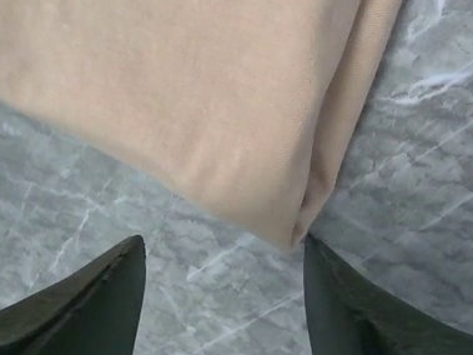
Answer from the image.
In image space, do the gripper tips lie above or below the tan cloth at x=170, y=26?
Below

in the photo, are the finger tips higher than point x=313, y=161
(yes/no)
No

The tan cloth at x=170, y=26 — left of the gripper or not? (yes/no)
Yes

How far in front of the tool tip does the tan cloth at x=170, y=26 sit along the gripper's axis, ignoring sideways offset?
2.0 in

